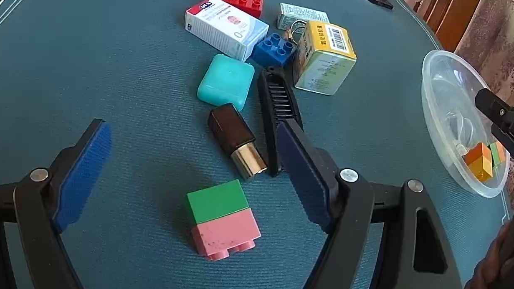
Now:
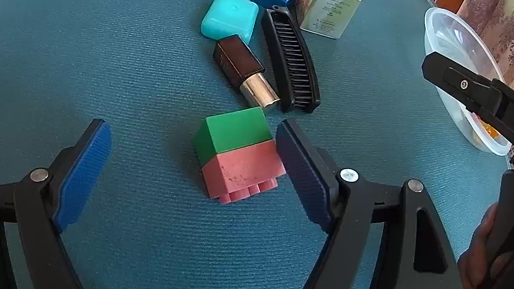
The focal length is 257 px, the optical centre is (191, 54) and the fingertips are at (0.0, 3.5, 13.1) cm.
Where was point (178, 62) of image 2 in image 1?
[174, 127]
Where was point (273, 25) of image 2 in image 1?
[268, 89]
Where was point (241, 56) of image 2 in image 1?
[233, 126]
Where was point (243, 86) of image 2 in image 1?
[234, 154]
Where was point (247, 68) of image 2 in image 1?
[238, 138]
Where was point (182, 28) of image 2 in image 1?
[179, 91]
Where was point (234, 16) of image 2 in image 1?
[229, 82]
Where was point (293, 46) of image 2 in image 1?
[285, 111]
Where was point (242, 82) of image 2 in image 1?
[233, 151]
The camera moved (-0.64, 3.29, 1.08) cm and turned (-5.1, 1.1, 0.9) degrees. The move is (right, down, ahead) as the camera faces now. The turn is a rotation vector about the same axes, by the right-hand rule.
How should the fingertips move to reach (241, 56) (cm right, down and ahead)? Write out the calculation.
In image 1: (233, 126)
Lens distortion: small
With the camera's turn undone = (233, 126) rotated by (5.1, -1.1, -0.9) degrees = (228, 101)
Parallax in y = 101 − 56 = 45 px
Pixels from centre = 101 − 54 = 47 px
Depth = (focal length × move down − pixels from centre × move ahead) / parallax = (257 × 3.29 − 47 × 1.08) / 45 = (845.53 − 50.76) / 45 = 794.77 / 45 = 17.7 cm
Right of the camera = (x − centre x) × depth / focal length = (241 − 191) × 17.7 / 257 = 3.4 cm
Down from the camera = (y − centre y) × depth / focal length = (56 − 54) × 17.7 / 257 = 0.1 cm
Offset = (right, down, depth) − fingertips = (3.4, 0.1, 17.7) − (0.0, 3.5, 13.1) = (3.4, -3.4, 4.6) cm
Is that point where the fingertips would close? no
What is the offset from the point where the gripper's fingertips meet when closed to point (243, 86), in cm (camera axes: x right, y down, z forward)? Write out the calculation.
In image 1: (234, 154)
Lens distortion: too large to triangulate
Depth ≈ 16.0 cm
Right of the camera = (x − centre x) × depth / focal length = (243 − 191) × 16.0 / 257 = 3.2 cm
Down from the camera = (y − centre y) × depth / focal length = (86 − 54) × 16.0 / 257 = 2.0 cm
Offset = (right, down, depth) − fingertips = (3.2, 2.0, 16.0) − (0.0, 3.5, 13.1) = (3.2, -1.5, 2.9) cm
Is that point where the fingertips would close? no
